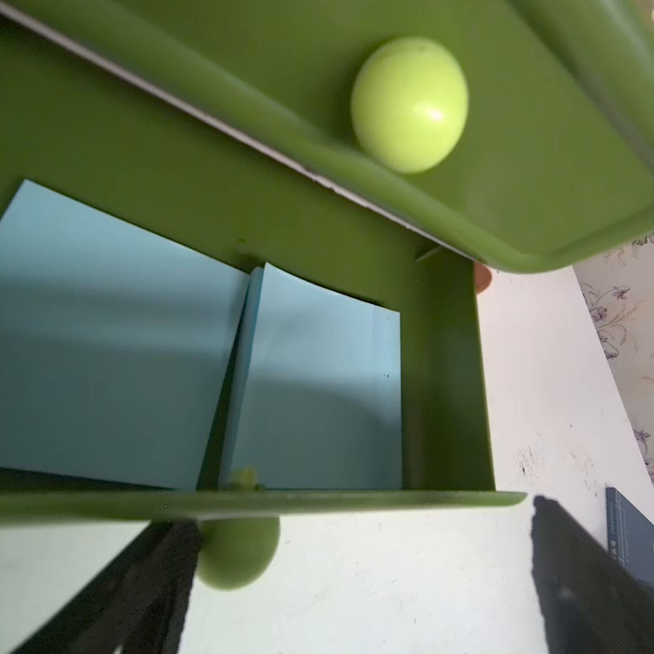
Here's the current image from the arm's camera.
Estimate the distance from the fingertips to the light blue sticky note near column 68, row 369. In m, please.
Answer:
About 0.12 metres
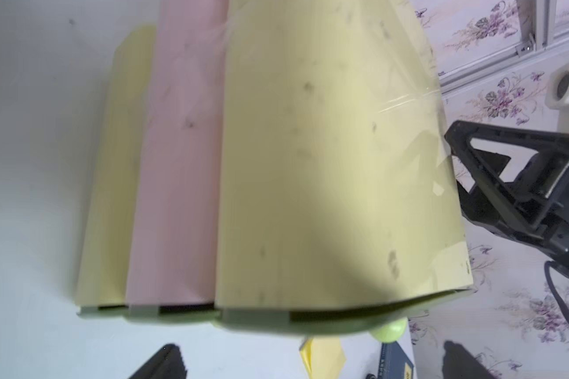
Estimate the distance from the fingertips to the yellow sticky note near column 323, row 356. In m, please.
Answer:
About 0.35 metres
